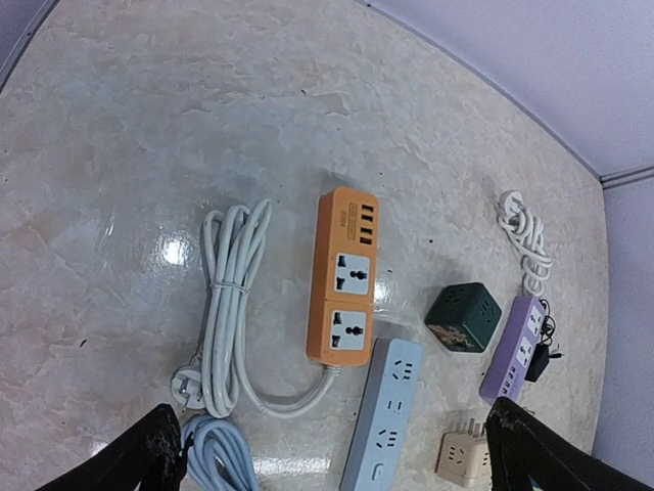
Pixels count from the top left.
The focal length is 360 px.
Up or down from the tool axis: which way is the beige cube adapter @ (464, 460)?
Down.
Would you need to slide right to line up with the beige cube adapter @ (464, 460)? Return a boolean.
True
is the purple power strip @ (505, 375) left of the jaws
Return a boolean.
False
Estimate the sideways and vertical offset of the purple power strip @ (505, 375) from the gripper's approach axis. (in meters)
0.224m to the right, then 0.235m down.
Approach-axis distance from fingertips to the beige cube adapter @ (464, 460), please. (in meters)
0.133m.
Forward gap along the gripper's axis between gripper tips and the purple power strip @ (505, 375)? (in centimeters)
22.3cm.
